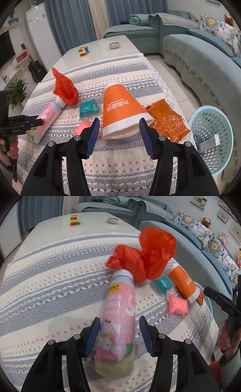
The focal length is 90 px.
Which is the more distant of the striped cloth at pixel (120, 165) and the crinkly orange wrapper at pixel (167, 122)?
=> crinkly orange wrapper
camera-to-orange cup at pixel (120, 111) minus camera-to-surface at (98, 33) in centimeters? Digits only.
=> -149.5
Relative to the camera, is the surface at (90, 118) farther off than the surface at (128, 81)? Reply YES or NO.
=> NO
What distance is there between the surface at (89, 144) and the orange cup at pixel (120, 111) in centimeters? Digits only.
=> 9.3
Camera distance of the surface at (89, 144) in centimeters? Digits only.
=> 7.8
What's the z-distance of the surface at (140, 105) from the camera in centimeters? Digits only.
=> 18.5
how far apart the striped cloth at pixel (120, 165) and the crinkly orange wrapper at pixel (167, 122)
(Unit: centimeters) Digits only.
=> 12.6
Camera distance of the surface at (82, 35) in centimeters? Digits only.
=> 163.5
